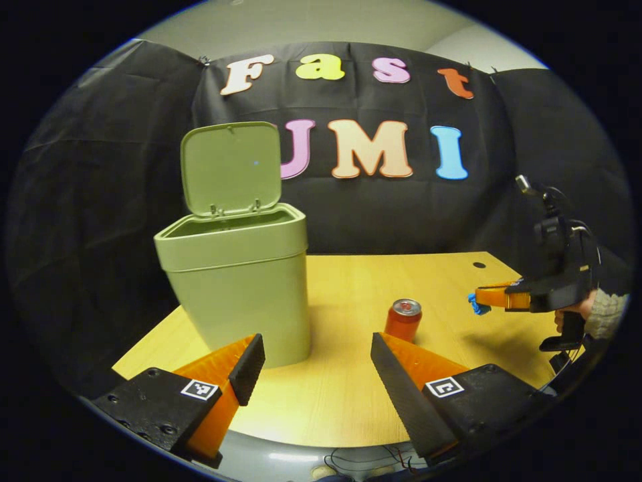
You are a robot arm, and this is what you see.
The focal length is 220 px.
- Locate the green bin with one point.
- column 241, row 274
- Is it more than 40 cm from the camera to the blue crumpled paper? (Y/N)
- N.
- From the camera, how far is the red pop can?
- 30.5 cm.
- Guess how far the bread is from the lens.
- The camera can't see the bread from here.
